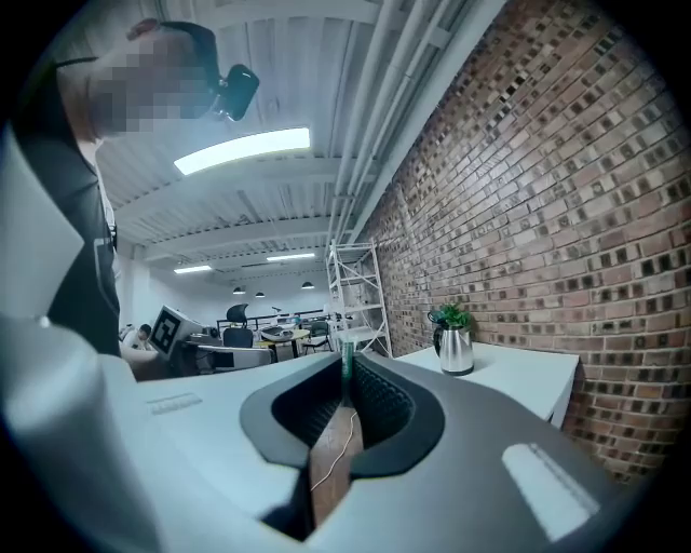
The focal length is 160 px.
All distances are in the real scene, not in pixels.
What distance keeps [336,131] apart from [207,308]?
227.86 inches

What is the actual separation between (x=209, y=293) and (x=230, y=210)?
11.107 feet

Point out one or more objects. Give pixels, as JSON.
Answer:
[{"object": "thin green-edged tea bag", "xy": [347, 362]}]

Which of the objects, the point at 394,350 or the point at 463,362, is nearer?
the point at 463,362

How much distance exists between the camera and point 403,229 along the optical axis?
1559 mm

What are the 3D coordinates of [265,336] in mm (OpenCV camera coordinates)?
(-1018, 754, 1842)

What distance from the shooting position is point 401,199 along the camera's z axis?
150.6cm

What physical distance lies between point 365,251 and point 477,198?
182.6cm

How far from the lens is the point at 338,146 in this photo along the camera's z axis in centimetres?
166.9

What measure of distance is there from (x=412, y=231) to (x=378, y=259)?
0.923m

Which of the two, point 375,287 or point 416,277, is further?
point 375,287

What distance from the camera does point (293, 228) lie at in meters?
3.237

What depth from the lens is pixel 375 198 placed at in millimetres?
2098

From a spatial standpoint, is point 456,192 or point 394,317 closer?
point 456,192

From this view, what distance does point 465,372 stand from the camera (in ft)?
1.760

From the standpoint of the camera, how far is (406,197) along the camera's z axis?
55.24 inches

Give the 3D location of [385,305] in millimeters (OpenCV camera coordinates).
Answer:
(547, 403, 2204)

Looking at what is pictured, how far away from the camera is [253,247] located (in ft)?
13.729
